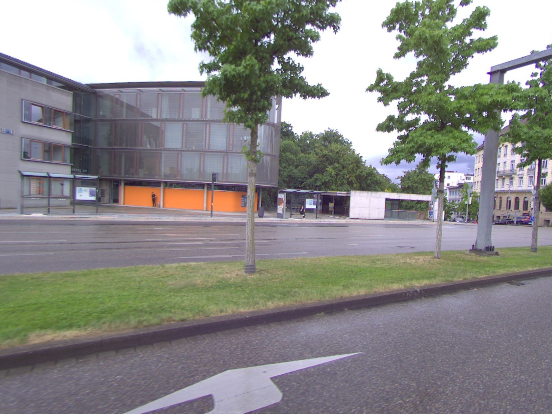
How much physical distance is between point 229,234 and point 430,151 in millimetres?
10516

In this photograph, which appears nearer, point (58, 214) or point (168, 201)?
point (58, 214)

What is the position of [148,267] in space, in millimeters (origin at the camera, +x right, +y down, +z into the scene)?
(-2825, 1302, 7613)

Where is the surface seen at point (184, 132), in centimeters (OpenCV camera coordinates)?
(-1032, -803, 3839)

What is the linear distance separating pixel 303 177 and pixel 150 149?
21.5 m

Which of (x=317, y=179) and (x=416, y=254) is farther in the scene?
(x=317, y=179)

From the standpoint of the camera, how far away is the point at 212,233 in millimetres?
17767

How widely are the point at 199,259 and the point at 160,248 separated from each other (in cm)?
236

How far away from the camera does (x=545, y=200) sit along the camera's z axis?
171ft

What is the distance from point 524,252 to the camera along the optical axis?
11.3 meters

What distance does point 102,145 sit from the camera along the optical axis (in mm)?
40163

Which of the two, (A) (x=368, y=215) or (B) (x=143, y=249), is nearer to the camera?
(B) (x=143, y=249)

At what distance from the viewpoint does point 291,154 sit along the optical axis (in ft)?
169

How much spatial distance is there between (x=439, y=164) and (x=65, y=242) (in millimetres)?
12832

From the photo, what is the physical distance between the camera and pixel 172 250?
11.3 metres

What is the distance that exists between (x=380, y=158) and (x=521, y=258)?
4.90 m

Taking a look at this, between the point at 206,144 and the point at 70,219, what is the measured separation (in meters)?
19.0

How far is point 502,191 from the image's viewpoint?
237 feet

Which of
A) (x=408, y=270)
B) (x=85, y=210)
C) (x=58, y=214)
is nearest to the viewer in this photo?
(x=408, y=270)

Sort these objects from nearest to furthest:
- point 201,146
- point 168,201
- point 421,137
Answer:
1. point 421,137
2. point 201,146
3. point 168,201

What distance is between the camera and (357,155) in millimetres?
45466

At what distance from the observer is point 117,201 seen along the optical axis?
42047 millimetres

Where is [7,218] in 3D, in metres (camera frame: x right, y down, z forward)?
(-15.96, 0.64, 20.55)
